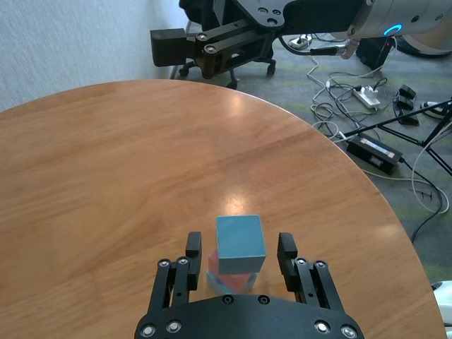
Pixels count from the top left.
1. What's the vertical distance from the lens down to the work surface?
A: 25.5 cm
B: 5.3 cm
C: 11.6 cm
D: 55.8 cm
A
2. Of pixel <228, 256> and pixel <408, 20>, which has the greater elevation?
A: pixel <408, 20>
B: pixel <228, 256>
A
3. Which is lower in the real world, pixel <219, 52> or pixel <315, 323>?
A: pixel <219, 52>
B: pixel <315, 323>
B
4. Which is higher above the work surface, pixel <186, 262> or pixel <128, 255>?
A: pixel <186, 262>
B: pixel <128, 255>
A
